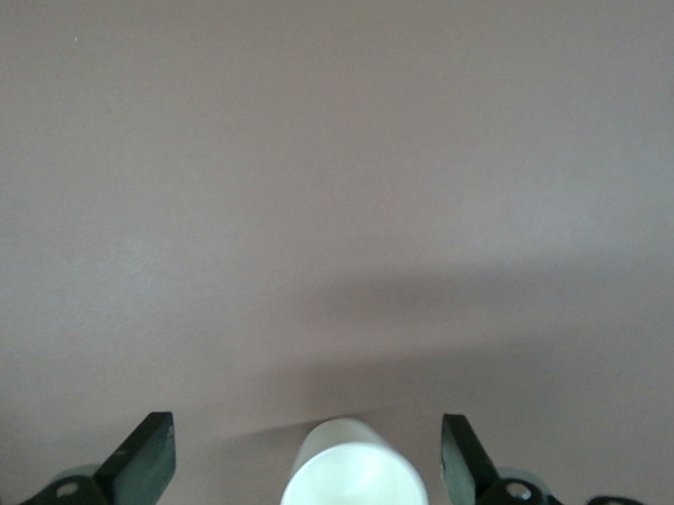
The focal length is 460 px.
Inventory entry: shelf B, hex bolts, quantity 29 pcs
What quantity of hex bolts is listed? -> The entry lists 29 pcs of hex bolts.
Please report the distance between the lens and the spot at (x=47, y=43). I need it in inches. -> The camera is 12.4 inches from the spot at (x=47, y=43).
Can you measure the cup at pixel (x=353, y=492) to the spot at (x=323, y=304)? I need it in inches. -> About 5.2 inches apart.
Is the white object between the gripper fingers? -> Yes, it's between them.
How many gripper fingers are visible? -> Two gripper fingers are visible.
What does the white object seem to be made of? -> Smooth plastic, paper or ceramic
